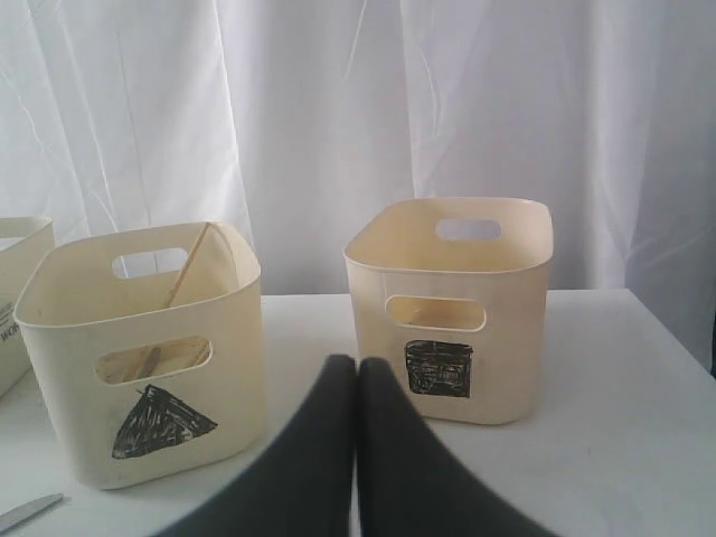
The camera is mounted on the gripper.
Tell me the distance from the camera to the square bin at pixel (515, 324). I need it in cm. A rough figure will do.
43 centimeters

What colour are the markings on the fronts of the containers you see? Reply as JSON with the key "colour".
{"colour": "black"}

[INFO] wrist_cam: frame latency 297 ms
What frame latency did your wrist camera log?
297 ms

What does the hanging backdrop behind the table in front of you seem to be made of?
It seems to be made of thin white fabric or a similar sheet material.

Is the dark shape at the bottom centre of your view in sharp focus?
No, the dark shape at the bottom centre is blurry.

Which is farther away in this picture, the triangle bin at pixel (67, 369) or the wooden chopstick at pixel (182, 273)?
the wooden chopstick

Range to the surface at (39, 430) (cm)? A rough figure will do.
54 centimeters

